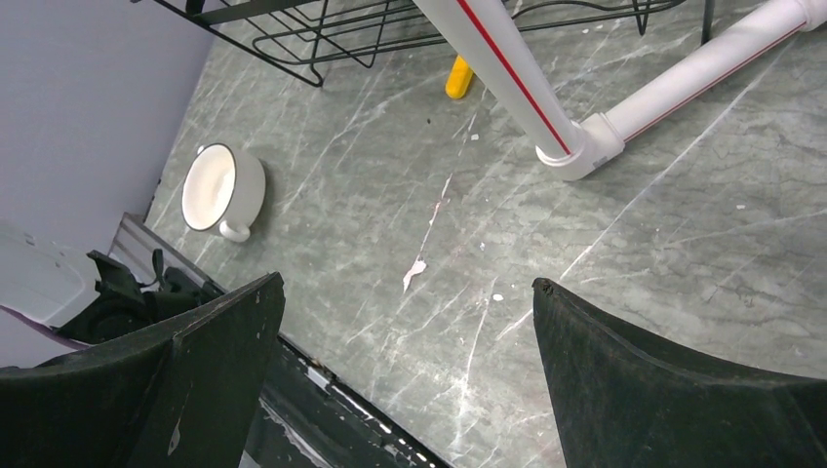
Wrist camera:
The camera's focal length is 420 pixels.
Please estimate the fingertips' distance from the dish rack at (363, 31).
0.418 m
